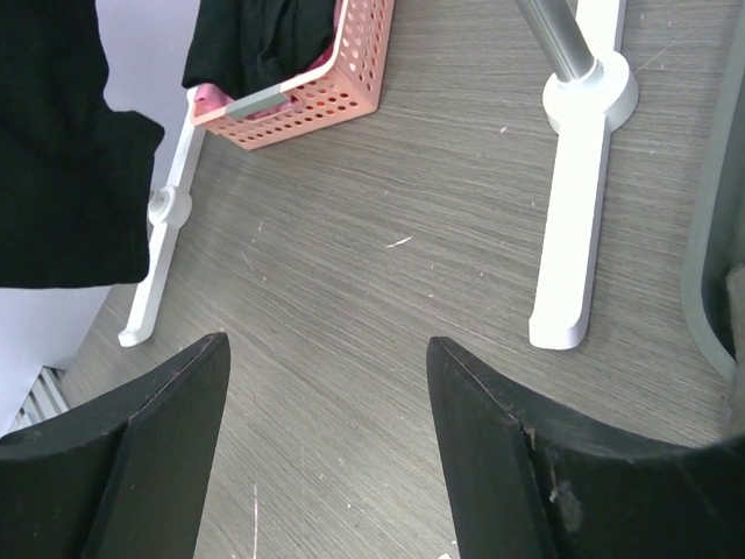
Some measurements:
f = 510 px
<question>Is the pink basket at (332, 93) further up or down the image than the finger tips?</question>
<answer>Up</answer>
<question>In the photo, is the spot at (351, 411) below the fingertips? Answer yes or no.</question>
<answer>Yes</answer>
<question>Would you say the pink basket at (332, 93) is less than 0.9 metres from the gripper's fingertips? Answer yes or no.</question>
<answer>Yes</answer>
